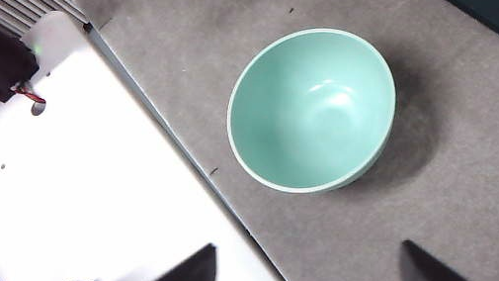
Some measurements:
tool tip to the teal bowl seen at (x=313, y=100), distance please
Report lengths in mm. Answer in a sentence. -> The teal bowl seen at (x=313, y=100) is located 241 mm from the end effector's fingertips.
